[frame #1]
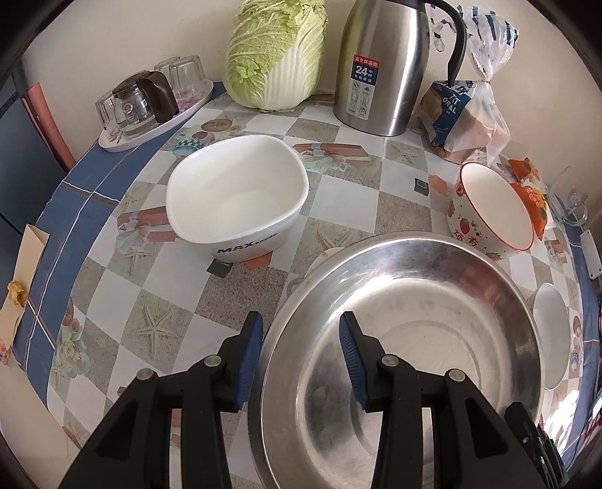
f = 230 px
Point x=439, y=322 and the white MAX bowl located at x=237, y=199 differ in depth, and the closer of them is point x=439, y=322.
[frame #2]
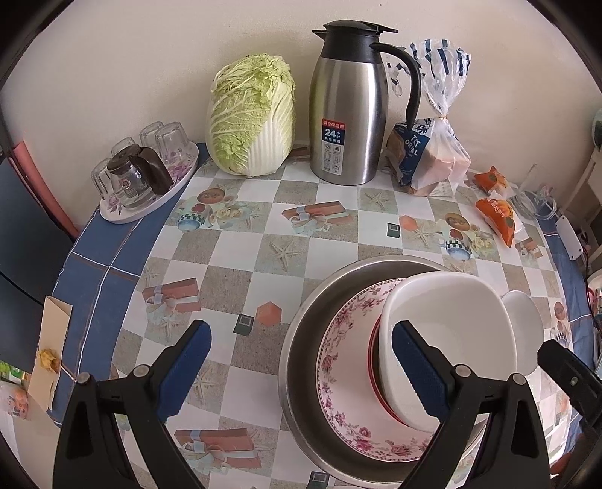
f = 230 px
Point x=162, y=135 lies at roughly 361 millimetres from the camera.
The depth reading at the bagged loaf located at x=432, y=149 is 273 millimetres.
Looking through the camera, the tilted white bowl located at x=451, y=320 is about 156 millimetres away.
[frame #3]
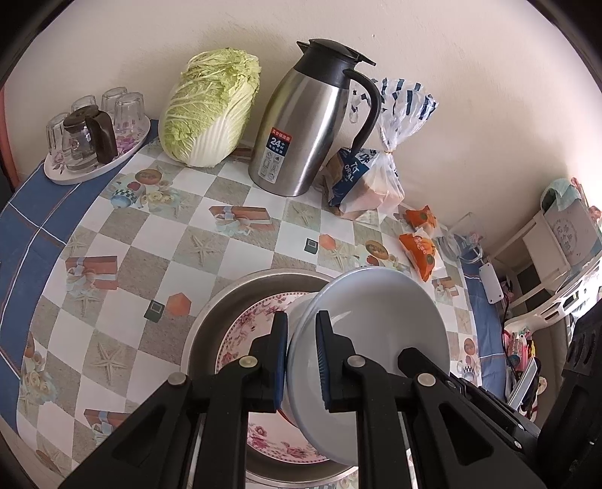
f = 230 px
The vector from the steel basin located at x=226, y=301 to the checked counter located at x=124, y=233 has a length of 194 millimetres.
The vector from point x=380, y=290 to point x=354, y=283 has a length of 23 millimetres.
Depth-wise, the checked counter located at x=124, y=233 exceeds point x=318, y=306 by 137 millimetres.
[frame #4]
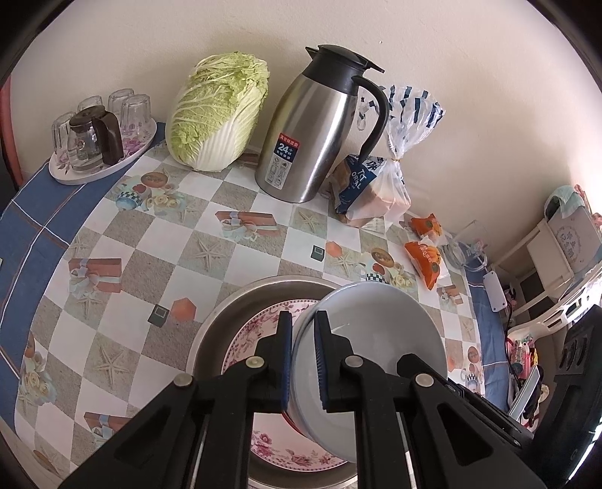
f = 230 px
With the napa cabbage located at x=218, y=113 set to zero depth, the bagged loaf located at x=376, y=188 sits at 81 millimetres.
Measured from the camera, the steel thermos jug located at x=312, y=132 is 299 millimetres away.
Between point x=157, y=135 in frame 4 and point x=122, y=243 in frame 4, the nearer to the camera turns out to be point x=122, y=243 in frame 4.
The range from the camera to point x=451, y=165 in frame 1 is 273 millimetres.
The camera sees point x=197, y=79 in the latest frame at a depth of 223 millimetres.
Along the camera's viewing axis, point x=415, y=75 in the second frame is 200 millimetres out.
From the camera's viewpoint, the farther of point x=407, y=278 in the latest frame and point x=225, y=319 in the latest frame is point x=407, y=278 in the latest frame.
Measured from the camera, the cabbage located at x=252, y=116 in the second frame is 269 millimetres away.
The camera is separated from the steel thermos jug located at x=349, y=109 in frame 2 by 267 millimetres.
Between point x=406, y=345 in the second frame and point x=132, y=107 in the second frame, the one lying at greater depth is point x=132, y=107 in the second frame.
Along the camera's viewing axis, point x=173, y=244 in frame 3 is 277 millimetres out.
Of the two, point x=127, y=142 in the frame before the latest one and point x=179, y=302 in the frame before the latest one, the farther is point x=127, y=142 in the frame before the latest one.
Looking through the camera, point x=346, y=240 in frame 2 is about 311 millimetres away.
